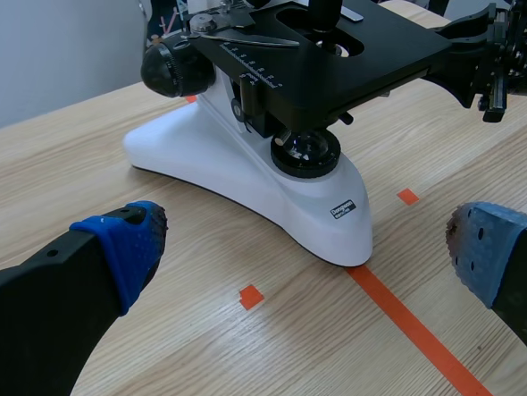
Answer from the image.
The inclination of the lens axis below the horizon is 49°.
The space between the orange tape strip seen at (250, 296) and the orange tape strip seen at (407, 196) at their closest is 20 cm.
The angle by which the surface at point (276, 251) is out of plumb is 90°.
